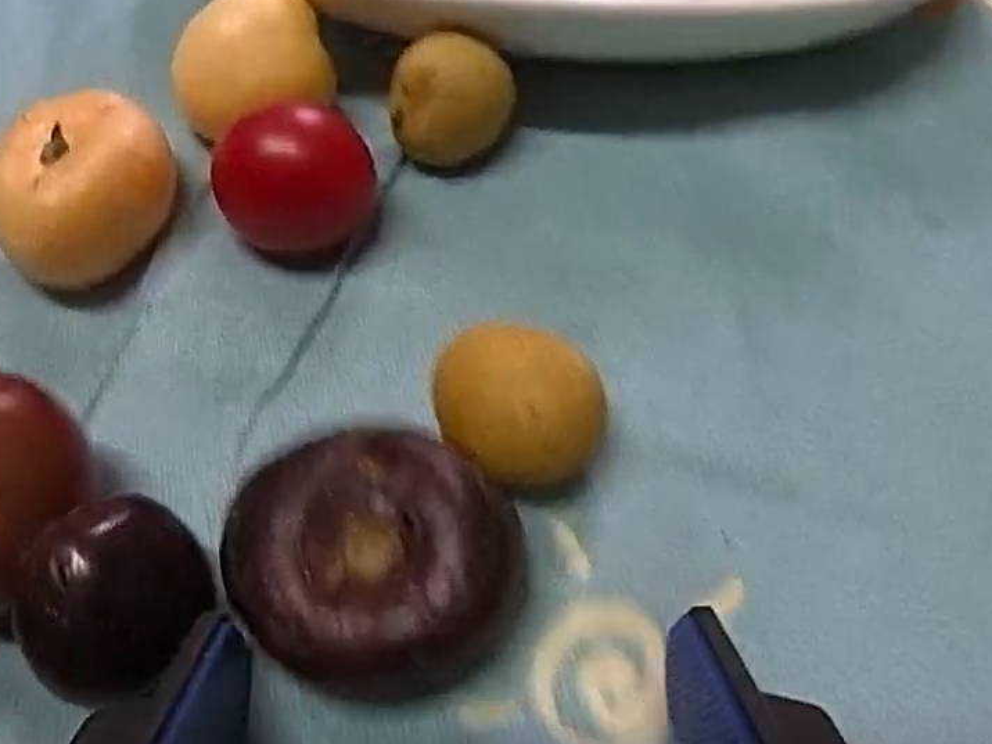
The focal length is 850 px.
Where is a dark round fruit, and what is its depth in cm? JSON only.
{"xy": [370, 559], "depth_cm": 11.1}
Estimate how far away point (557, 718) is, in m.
0.116
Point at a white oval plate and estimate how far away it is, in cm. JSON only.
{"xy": [524, 9], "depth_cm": 15.7}
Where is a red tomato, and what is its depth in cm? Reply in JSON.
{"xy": [294, 171], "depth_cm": 15.1}
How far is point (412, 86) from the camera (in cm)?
16.7
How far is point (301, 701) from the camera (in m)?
0.118
